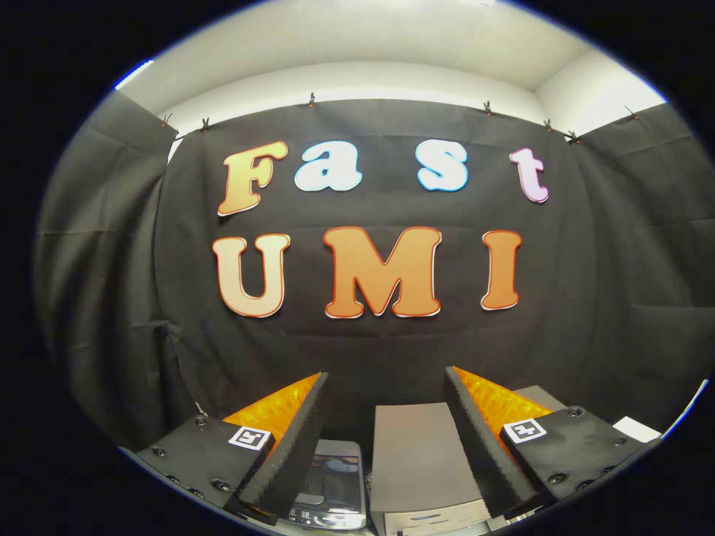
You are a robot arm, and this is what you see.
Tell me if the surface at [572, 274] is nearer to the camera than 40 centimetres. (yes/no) no
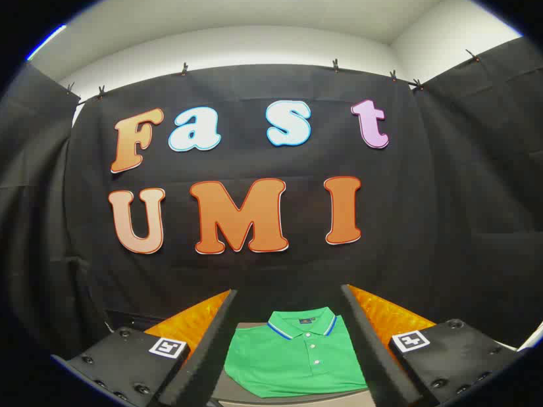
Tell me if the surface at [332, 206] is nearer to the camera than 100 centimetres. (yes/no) yes
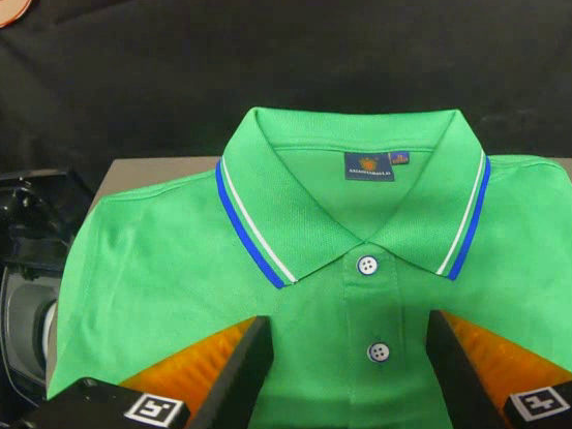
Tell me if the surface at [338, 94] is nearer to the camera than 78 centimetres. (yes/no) yes
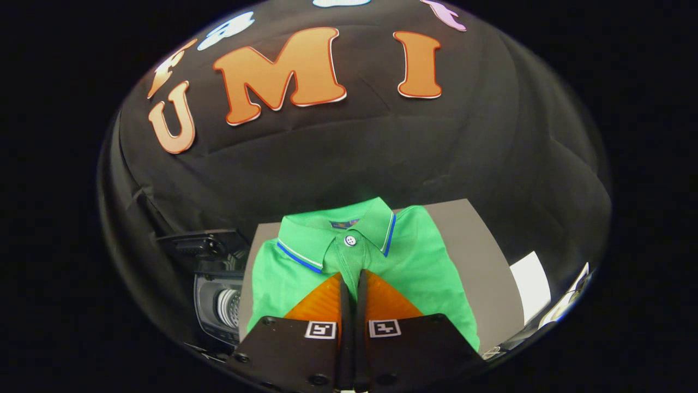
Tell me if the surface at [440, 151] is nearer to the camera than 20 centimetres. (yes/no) no
